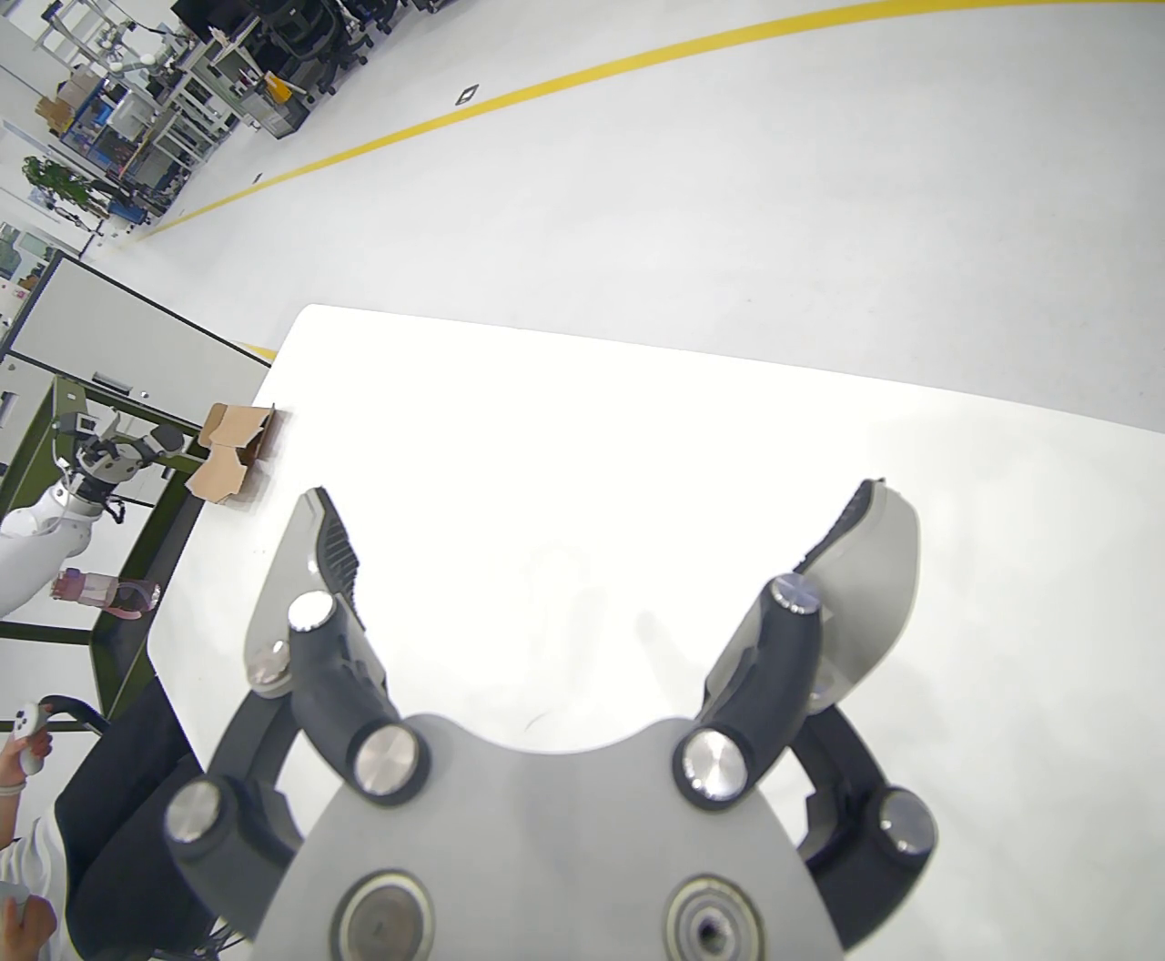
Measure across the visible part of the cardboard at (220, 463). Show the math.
Physical size ~ 14.2 cm
Endpoints: (207, 500), (243, 407)
Apparent size = sqrt((243 - 207)**2 + (500 - 407)**2) = 100 px
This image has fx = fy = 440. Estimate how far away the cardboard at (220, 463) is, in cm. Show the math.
Distance = focal length * physical size / apparent size = 440 * 14.2 / 100 = 62.5 cm
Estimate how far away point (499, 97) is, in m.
2.003
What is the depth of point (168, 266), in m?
3.538
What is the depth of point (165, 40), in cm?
329.4
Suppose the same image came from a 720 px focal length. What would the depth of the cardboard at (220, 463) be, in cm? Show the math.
Distance = focal length * physical size / apparent size = 720 * 14.2 / 100 = 102.2 cm
